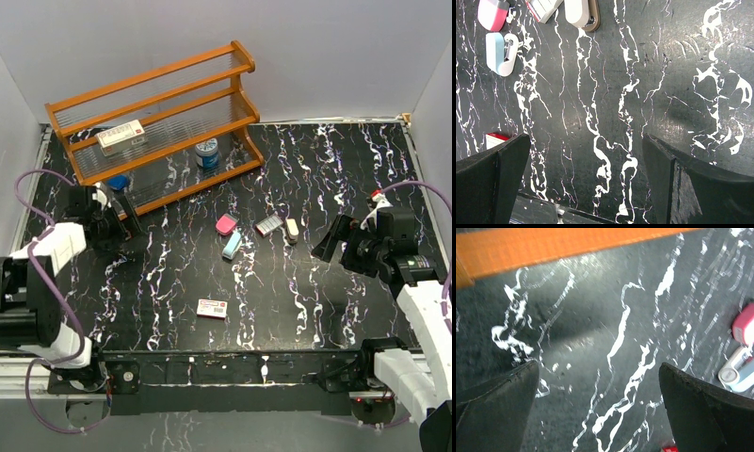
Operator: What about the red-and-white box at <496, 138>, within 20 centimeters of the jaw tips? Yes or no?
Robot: no
